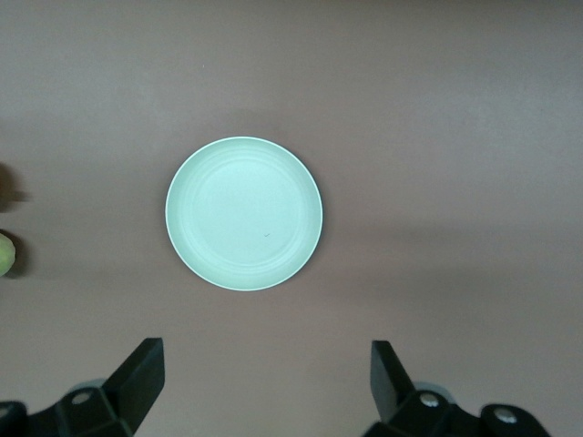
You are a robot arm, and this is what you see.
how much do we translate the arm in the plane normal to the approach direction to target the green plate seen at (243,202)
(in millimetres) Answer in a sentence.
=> Move 60 mm to the left and 43 mm up.
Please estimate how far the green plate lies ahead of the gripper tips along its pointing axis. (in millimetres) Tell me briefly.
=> 370 mm in the pointing direction.
